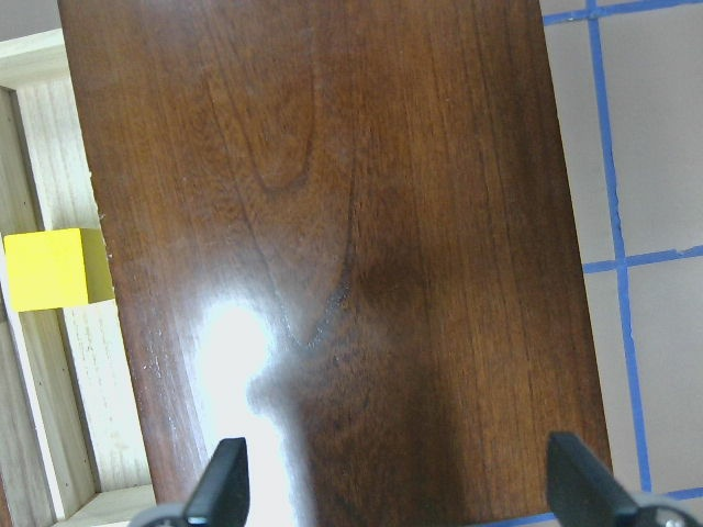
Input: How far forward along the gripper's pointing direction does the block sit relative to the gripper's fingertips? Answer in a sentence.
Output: The approach depth from the fingertips to the block is about 18.4 cm.
